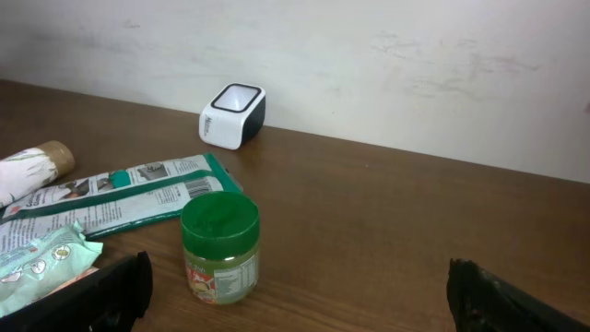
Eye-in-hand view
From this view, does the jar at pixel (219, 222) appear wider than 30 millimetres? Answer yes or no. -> yes
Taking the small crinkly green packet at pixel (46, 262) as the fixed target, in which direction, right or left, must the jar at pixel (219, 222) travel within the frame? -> left
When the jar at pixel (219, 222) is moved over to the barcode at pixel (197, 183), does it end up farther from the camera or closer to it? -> farther
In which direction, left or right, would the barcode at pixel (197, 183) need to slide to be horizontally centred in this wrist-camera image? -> right
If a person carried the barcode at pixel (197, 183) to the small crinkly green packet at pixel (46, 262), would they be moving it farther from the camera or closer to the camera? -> closer
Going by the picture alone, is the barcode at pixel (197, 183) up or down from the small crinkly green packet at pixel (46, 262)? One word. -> up
